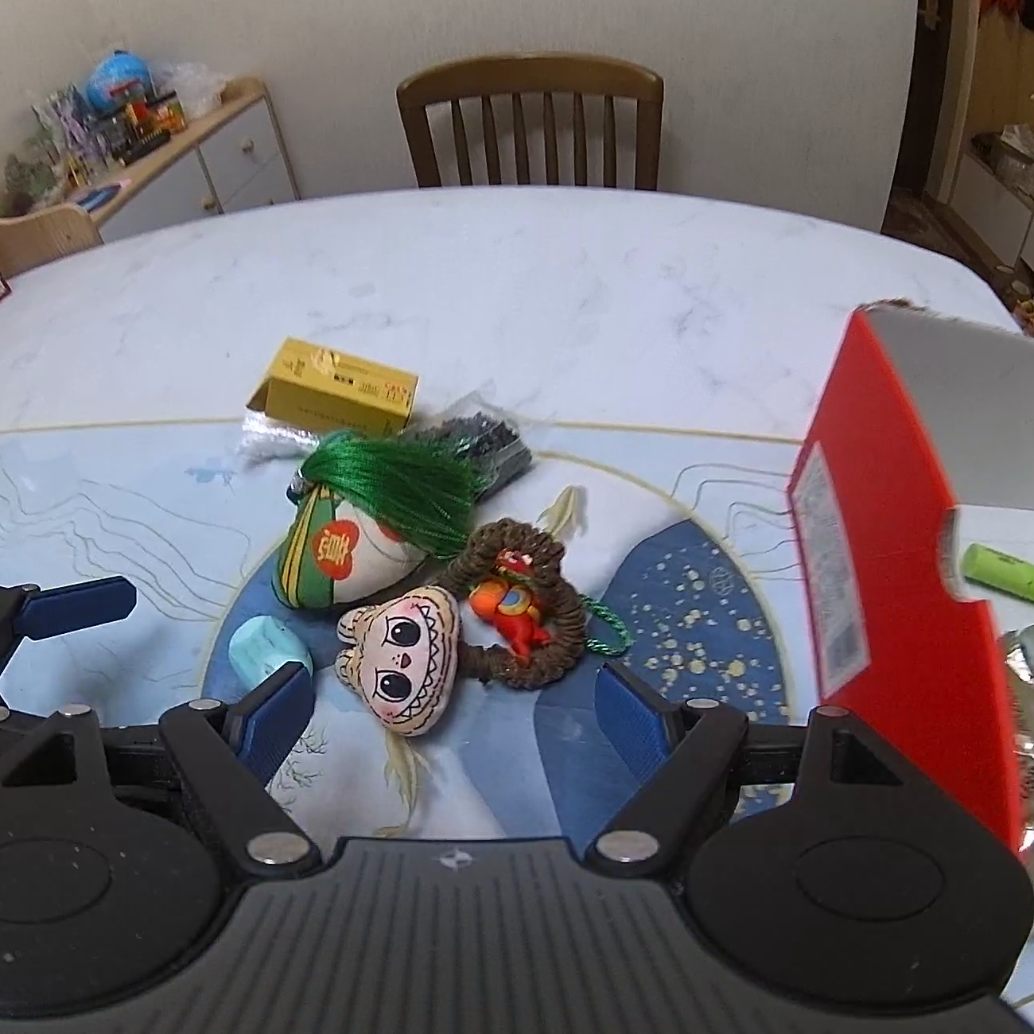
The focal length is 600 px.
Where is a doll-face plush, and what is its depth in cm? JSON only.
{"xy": [402, 657], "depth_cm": 20.0}
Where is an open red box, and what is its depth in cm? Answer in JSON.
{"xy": [890, 557], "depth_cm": 15.2}
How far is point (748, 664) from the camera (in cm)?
21.3
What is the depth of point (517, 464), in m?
0.273
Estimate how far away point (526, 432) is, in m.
0.297
